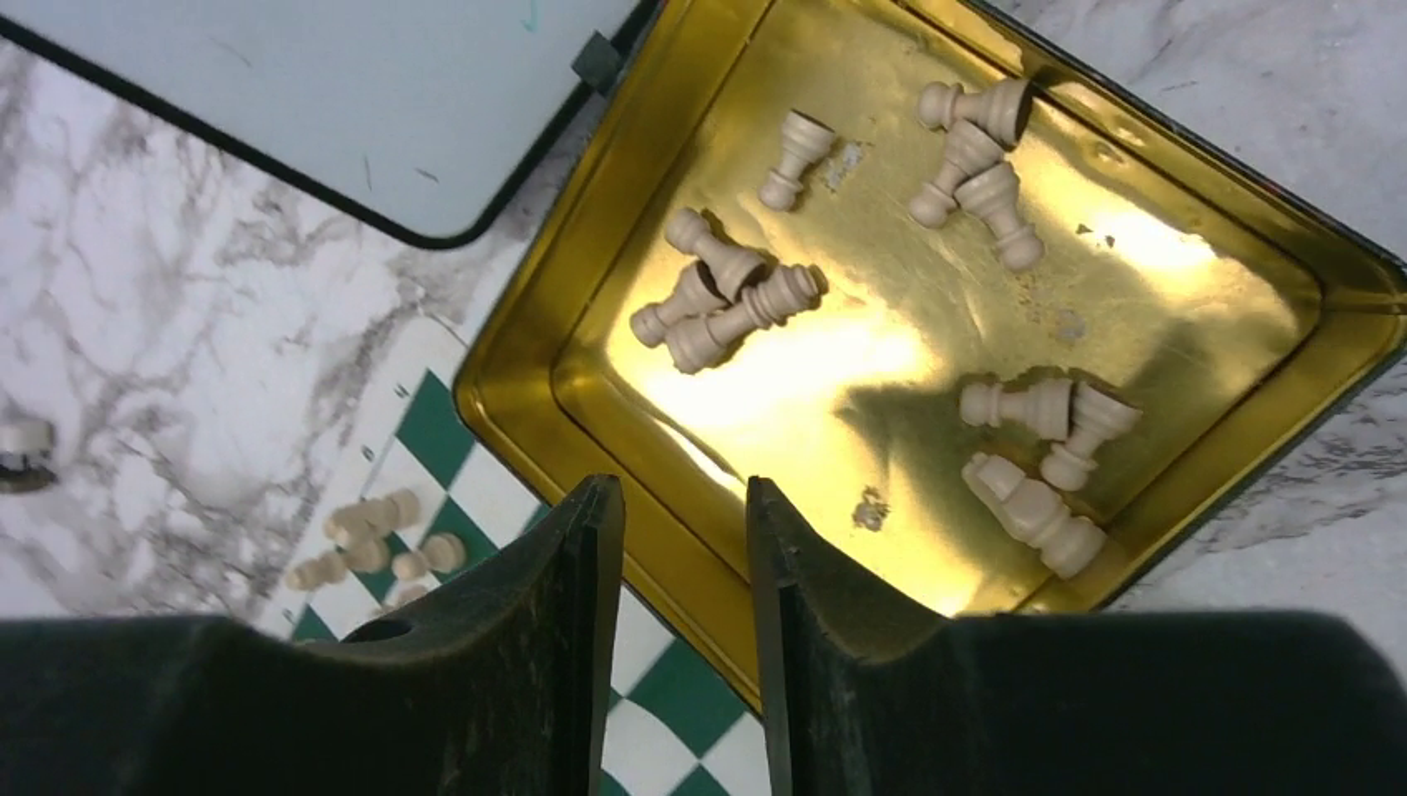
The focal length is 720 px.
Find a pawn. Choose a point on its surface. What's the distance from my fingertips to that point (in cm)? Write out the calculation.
Where the fingertips would meet: pixel (681, 494), depth ≈ 14.9 cm
Pawn: pixel (984, 194), depth ≈ 18.5 cm
Ahead = object depth - fingertip depth = 18.5 - 14.9 = 3.6 cm
Right of the fingertips ≈ 7.7 cm
Down from the fingertips ≈ -7.2 cm
Distance = √(ahead² + right² + down²) = √(3.6² + 7.7² + (-7.2)²) = 11.1 cm
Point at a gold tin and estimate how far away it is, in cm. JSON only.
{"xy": [1203, 297], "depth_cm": 17.9}
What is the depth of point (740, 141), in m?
0.225
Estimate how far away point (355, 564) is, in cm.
31.1
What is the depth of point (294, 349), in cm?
33.2
